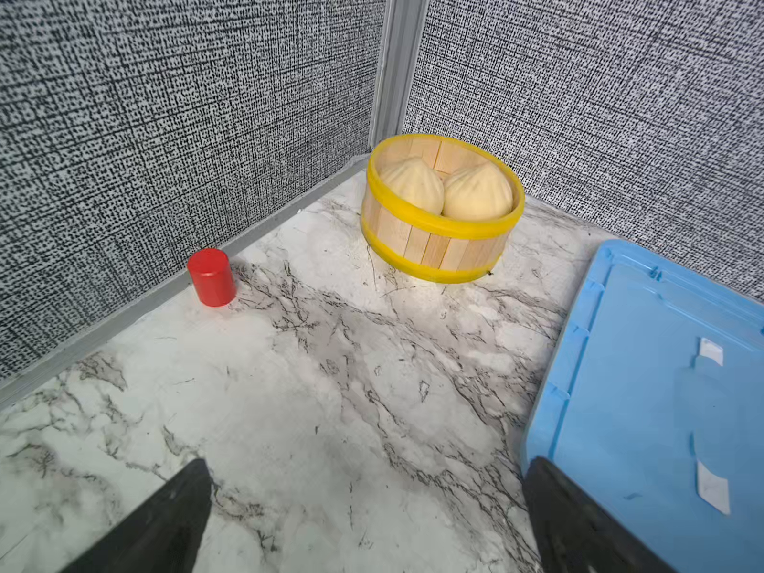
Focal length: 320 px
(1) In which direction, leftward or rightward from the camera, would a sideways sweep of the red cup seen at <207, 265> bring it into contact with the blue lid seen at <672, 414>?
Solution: rightward
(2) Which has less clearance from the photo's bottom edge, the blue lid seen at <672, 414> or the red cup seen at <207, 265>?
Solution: the blue lid
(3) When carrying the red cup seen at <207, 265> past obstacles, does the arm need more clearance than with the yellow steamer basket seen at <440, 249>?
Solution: no
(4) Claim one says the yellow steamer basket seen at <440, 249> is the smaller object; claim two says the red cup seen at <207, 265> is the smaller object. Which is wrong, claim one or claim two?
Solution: claim one
